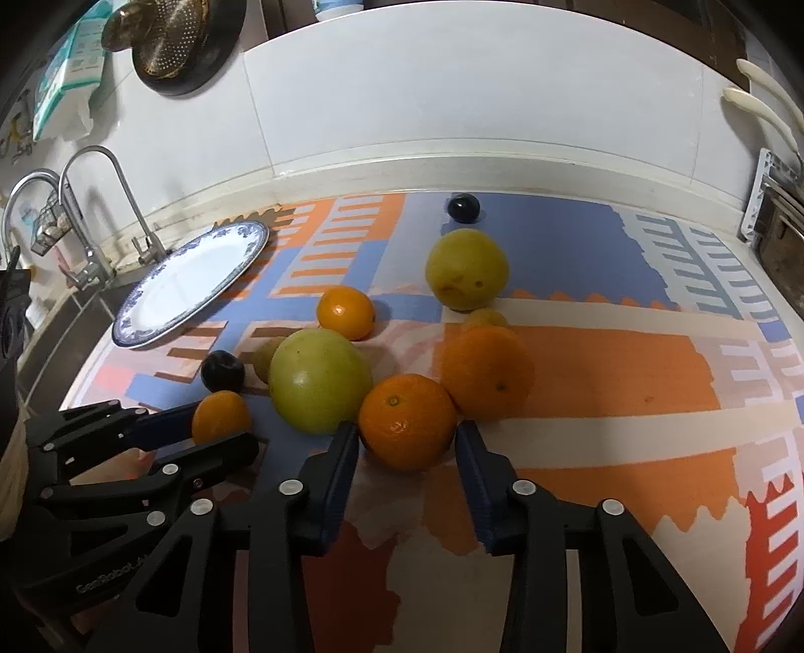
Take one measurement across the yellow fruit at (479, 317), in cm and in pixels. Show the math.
Real size ≈ 2.1 cm
Opposite edges: (464, 319), (504, 316)
Size in the image = √((504 − 464)² + (319 − 316)²) = 40 px
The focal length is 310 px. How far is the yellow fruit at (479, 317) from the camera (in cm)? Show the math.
Distance = focal length × real size / size in the image = 310 × 2.1 / 40 = 16.3 cm
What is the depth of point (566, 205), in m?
0.280
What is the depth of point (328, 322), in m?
0.174
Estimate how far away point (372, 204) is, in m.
0.320
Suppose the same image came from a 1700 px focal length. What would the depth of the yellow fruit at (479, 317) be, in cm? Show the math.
Distance = focal length × real size / size in the image = 1700 × 2.1 / 40 = 89.2 cm
